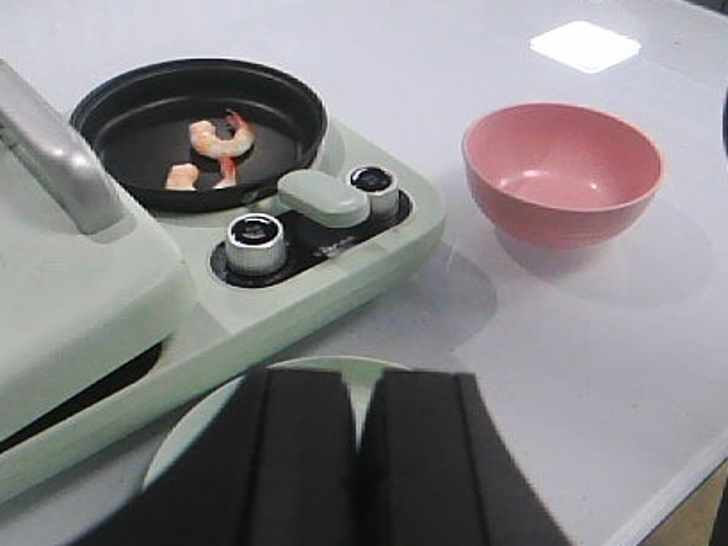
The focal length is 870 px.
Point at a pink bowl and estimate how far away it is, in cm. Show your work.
Position in the image: (561, 175)
Opposite edges: (467, 175), (663, 175)
Size in pixels = 663 − 467 = 196 px
Real size ≈ 13.6 cm
Distance from the camera = focal length × real size ÷ size in pixels = 870 × 13.6 ÷ 196 = 60.4 cm
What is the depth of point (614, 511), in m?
0.447
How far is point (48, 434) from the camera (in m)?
0.401
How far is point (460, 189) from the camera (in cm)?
66.4
